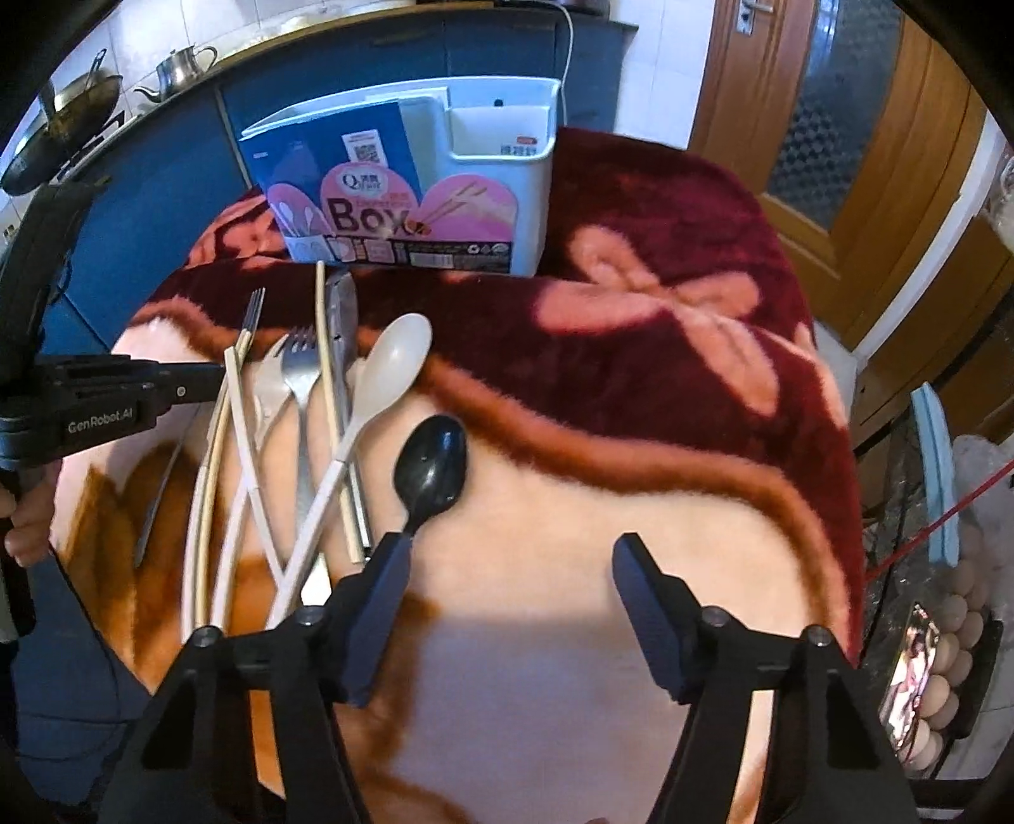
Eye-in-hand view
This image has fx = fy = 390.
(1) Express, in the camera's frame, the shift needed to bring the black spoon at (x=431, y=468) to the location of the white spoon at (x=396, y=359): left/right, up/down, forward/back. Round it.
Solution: 2 centimetres to the left, 5 centimetres up, 3 centimetres forward
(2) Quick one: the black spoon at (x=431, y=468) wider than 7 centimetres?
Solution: no
